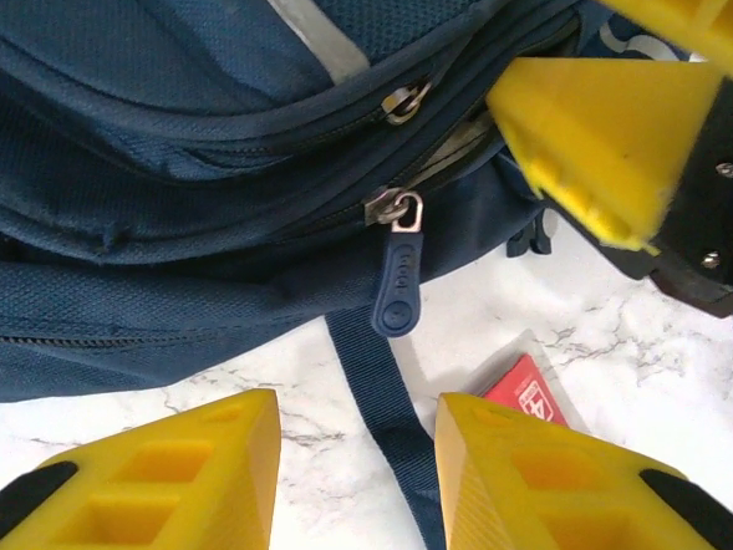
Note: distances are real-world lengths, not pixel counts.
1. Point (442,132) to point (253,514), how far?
approximately 0.108 m
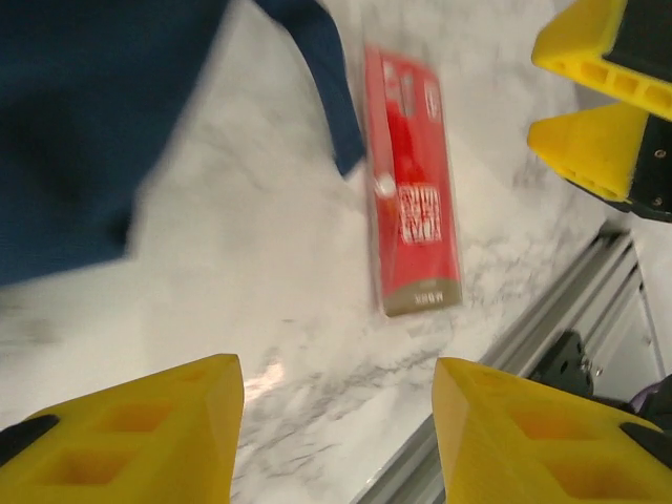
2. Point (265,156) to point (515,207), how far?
approximately 0.238 m
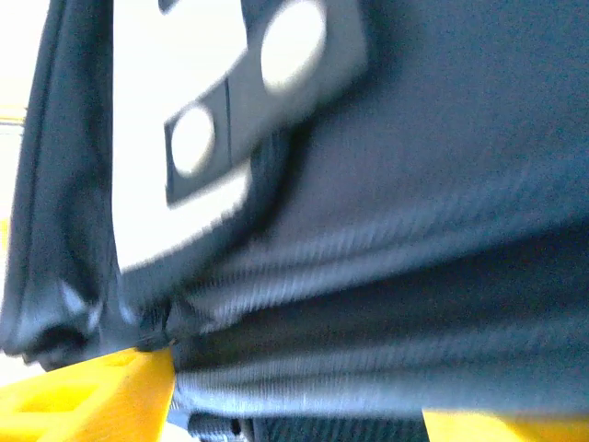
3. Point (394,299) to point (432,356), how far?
approximately 0.012 m
